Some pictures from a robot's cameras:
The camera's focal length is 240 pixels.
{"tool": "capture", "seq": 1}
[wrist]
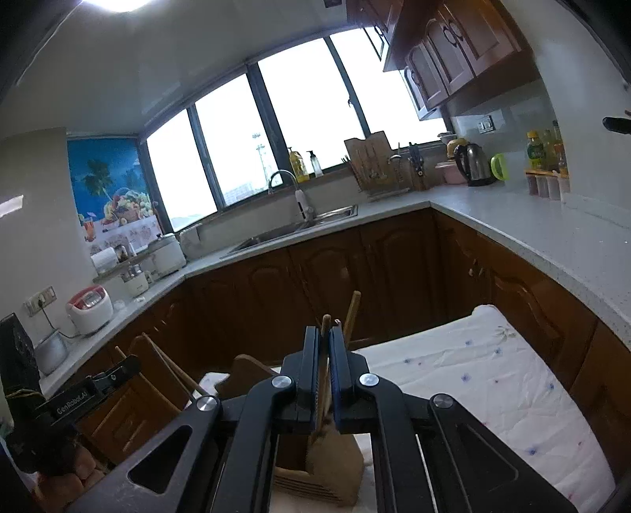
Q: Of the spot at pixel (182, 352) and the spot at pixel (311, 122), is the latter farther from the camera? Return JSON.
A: {"value": true}
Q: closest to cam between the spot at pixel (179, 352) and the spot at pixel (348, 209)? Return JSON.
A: {"value": "spot at pixel (179, 352)"}
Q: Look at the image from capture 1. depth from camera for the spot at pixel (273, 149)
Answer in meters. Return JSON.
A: {"value_m": 1.68}
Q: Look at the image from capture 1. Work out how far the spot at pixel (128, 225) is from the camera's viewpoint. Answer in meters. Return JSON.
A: {"value_m": 1.57}
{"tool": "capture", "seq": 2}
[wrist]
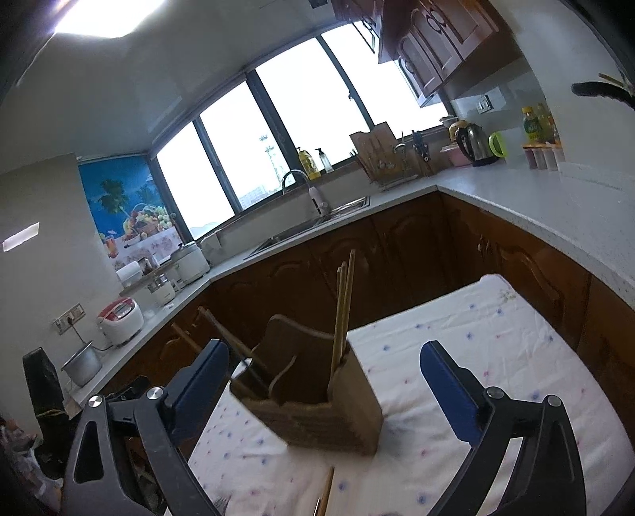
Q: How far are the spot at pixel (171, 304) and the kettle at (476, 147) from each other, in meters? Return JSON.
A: {"value_m": 1.92}
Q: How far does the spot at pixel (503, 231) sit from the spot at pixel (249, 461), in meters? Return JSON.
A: {"value_m": 0.73}
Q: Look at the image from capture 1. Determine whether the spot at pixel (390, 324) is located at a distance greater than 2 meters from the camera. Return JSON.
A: {"value": false}
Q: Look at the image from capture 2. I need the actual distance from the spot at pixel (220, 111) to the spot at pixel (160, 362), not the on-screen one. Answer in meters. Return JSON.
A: {"value_m": 2.02}
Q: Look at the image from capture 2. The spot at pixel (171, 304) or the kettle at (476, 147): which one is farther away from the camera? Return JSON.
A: {"value": "spot at pixel (171, 304)"}
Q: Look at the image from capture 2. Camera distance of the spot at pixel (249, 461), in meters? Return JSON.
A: {"value_m": 0.28}
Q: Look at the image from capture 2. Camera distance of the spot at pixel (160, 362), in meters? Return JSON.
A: {"value_m": 0.95}
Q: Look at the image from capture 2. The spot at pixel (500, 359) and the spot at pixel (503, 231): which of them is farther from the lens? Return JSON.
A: {"value": "spot at pixel (503, 231)"}
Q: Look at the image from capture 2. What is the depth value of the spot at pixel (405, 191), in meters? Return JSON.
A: {"value_m": 1.14}
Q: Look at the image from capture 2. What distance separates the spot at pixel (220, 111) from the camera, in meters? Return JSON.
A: {"value_m": 1.69}
